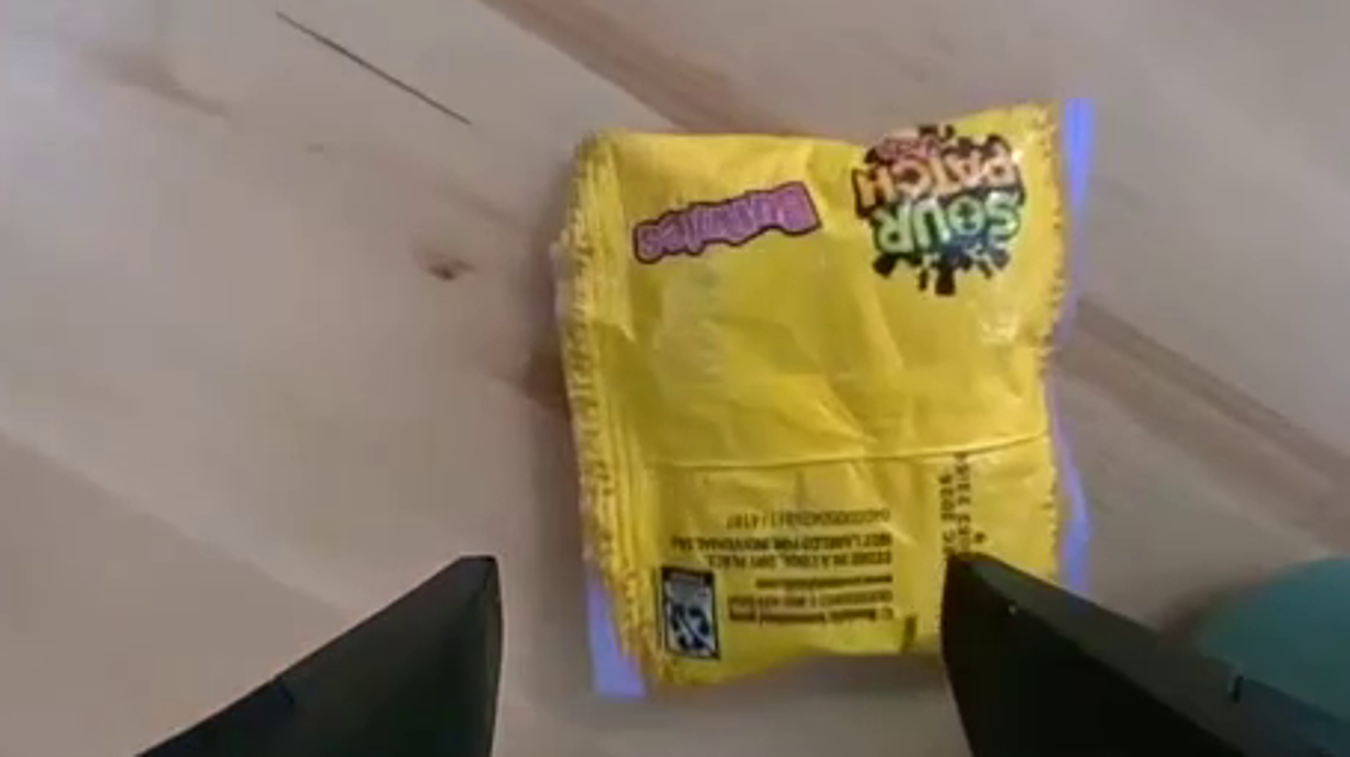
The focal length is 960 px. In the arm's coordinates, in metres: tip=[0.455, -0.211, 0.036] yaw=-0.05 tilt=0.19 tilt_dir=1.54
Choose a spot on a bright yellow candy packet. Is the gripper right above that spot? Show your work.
Bright yellow candy packet: at (820, 431)
Where the gripper would land: (724, 543)
Offset right in the picture ≈ 0.012 m
Offset up in the picture ≈ 0.015 m
Picture right, in the arm's axes = (cos(yaw), sin(yaw)) = (cos(-0.05), sin(-0.05)) = (0.999, -0.050)
Picture up, in the arm's axes = (-sin(yaw), cos(yaw)) = (0.050, 0.999)
Move = offset right · picture right + offset up · picture up = 0.012 · (0.999, -0.050) + 0.015 · (0.050, 0.999) = (0.013, 0.014) m
Target = tip + move = (0.455, -0.211) + (0.013, 0.014) = (0.468, -0.197) m
Distance to move = √(0.013² + 0.014²) = 0.019 m
Lined up (within 0.02 m)? 0.019 < 0.02, so yes
